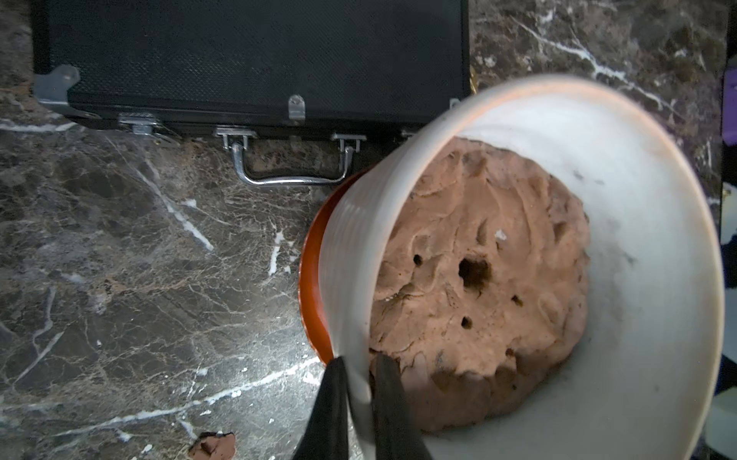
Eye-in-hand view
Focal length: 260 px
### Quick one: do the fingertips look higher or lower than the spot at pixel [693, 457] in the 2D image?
higher

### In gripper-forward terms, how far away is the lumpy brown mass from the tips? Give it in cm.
3.4

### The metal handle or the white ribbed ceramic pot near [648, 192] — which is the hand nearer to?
white ribbed ceramic pot

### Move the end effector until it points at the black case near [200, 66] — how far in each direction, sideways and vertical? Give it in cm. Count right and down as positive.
-10.6, -9.8

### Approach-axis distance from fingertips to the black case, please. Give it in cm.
13.4

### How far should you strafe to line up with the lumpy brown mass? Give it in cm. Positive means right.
5.8

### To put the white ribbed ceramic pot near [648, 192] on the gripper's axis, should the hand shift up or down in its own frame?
up

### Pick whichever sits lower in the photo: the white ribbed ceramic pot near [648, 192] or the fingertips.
the fingertips

